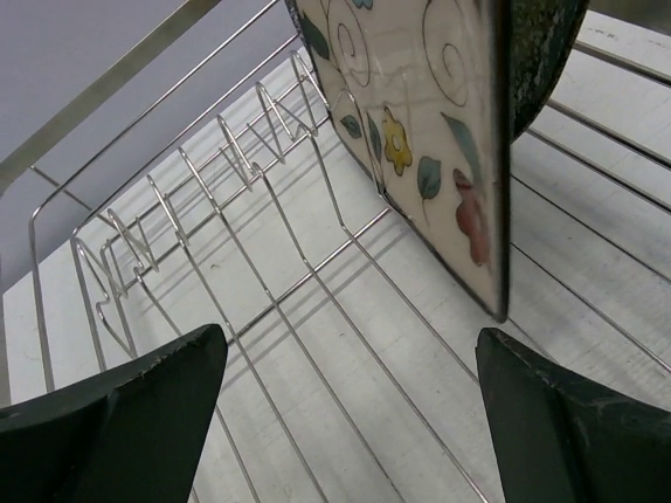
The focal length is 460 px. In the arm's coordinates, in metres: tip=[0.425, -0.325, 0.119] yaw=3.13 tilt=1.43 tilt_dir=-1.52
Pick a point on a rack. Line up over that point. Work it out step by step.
Rack: pixel (348, 450)
Where the gripper would land: (433, 417)
Error right in the image ≈ -0.048 m
Error up in the image ≈ -0.014 m
Image right, in the arm's axes = (cos(yaw), sin(yaw)) = (cos(3.13), sin(3.13)) = (-1.000, 0.012)
Image up, in the arm's axes = (-sin(yaw), cos(yaw)) = (-0.012, -1.000)
Move = error right × image right + error up × image up = -0.048 × (-1.000, 0.012) + (-0.014) × (-0.012, -1.000) = (0.048, 0.013) m
New position = tip + move = (0.425, -0.325) + (0.048, 0.013) = (0.473, -0.312) m
Length of the move = √(0.048² + 0.013²) = 0.050 m
Already lined up (within 0.02 m)? 0.050 ≥ 0.02, so no
